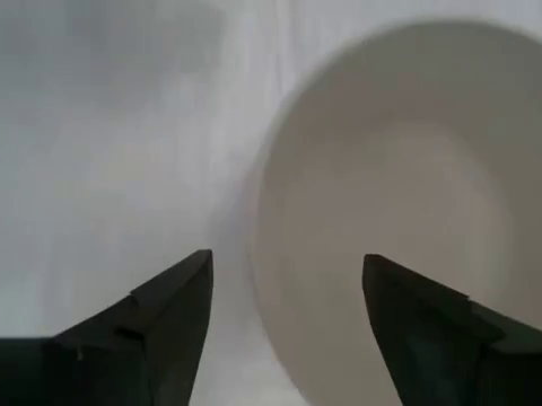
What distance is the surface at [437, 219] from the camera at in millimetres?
189 millimetres
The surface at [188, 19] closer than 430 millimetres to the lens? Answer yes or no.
yes
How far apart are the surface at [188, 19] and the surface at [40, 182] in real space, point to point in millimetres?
107 millimetres
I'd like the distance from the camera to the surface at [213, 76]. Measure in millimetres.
182 millimetres
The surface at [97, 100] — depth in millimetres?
170 millimetres
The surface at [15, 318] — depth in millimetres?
152 millimetres
